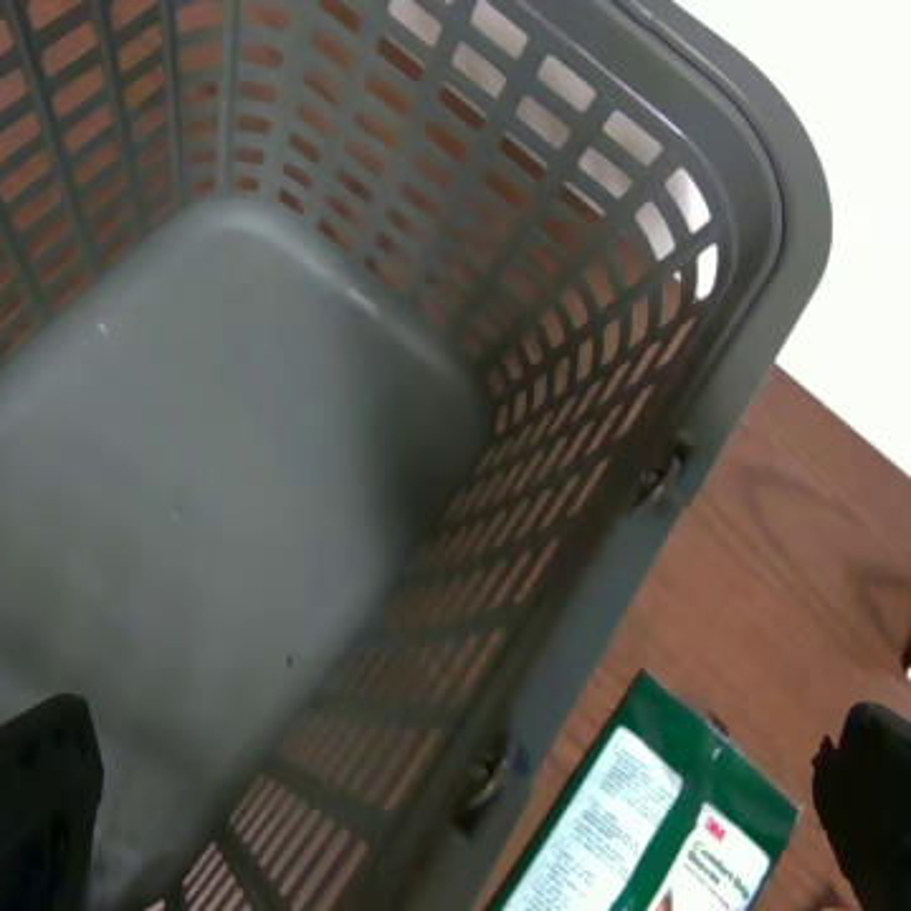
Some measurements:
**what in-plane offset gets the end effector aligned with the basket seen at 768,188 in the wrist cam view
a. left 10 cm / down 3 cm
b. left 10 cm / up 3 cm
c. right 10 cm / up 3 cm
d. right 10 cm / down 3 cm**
c. right 10 cm / up 3 cm

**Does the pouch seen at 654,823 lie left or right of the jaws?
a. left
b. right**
b. right

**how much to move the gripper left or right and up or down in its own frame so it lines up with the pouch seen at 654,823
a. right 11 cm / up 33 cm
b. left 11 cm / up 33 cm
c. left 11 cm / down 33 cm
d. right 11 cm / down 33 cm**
d. right 11 cm / down 33 cm

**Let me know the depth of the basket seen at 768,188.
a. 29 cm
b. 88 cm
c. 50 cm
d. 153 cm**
a. 29 cm

